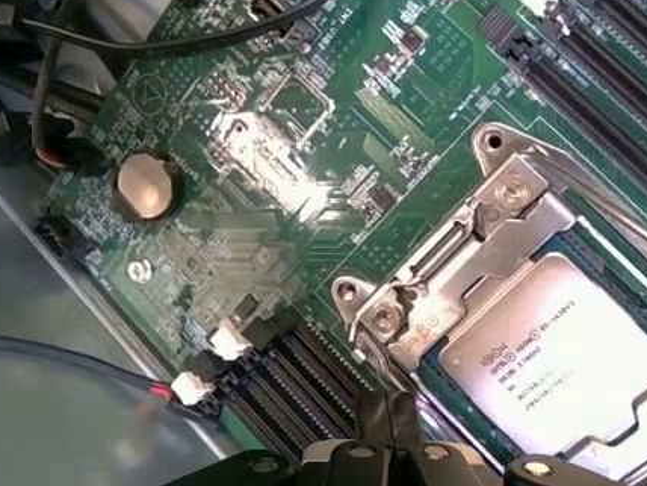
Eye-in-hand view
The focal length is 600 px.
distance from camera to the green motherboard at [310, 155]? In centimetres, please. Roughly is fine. 17
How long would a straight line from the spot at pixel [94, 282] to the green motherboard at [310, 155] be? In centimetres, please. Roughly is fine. 9
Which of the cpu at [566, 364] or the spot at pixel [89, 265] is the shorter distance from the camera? cpu at [566, 364]
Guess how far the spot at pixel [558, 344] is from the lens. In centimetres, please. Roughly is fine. 14
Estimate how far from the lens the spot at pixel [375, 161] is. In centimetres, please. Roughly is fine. 16
